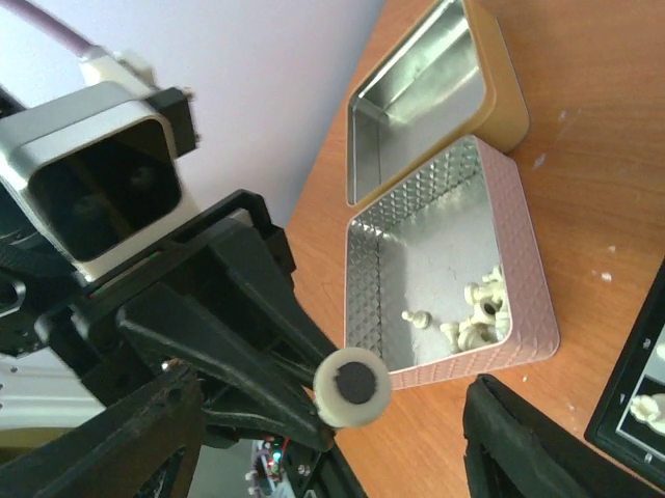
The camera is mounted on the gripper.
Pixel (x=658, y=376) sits 20 centimeters from the camera.
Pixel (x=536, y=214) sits 31 centimeters from the camera.
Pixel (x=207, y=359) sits 13 centimeters from the camera.
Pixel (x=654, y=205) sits 24 centimeters from the camera.
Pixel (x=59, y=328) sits 14 centimeters from the camera.
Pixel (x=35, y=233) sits 19 centimeters from the camera.
